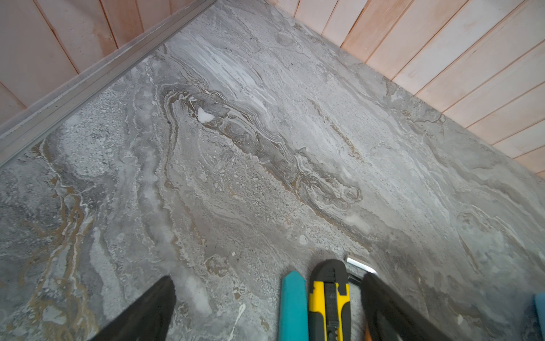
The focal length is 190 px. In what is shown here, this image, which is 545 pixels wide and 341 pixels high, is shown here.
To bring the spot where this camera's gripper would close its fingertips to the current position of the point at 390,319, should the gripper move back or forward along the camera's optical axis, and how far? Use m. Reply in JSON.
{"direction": "back", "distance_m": 0.022}

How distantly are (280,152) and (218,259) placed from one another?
0.14m

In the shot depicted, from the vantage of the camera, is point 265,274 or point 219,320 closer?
point 219,320

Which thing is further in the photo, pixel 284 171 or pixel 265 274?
pixel 284 171

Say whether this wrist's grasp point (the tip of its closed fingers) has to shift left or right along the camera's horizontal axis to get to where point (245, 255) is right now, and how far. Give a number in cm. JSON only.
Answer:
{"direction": "left", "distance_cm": 2.0}

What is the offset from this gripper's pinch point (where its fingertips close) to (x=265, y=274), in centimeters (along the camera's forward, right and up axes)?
(9.5, -0.1, -4.0)

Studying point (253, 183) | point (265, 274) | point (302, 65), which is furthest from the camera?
point (302, 65)

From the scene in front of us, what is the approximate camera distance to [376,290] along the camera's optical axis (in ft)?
0.27

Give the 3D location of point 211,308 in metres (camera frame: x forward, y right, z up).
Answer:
(0.166, -0.049, -0.107)

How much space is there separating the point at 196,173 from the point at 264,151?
0.283 ft

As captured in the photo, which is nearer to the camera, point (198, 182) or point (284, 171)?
point (198, 182)

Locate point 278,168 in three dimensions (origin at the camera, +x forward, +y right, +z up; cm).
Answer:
(24.1, 1.5, 0.9)

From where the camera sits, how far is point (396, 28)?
37.3 cm

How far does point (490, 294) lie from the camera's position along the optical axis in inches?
10.29

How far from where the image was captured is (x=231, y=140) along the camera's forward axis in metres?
0.24

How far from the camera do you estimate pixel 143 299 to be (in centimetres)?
7.7

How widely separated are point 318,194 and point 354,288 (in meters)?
0.10

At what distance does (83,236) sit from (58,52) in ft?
0.73

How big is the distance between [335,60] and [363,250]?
329 mm

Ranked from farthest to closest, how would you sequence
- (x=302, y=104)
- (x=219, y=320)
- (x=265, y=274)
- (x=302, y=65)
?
(x=302, y=65) → (x=302, y=104) → (x=265, y=274) → (x=219, y=320)

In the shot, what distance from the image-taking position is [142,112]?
0.22 m

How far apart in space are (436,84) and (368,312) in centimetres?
52.0

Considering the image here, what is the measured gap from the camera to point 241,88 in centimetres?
27.5

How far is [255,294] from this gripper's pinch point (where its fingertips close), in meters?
0.10

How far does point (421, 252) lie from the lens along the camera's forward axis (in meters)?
0.25

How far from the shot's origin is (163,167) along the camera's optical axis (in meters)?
0.20

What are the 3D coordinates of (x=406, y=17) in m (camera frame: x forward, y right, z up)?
(0.357, 0.260, 0.277)
